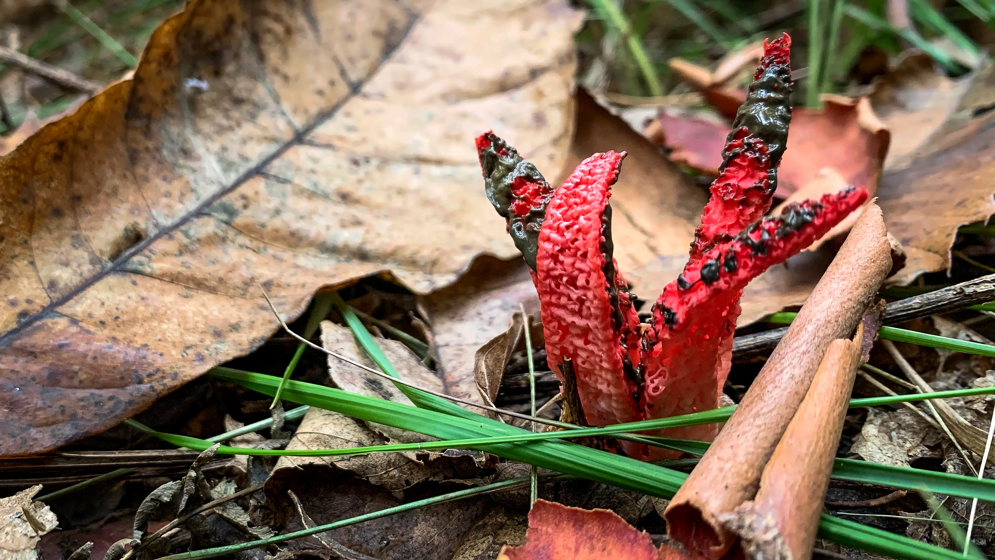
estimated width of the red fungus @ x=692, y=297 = 5.3 centimeters
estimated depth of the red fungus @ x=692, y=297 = 12.8 centimeters
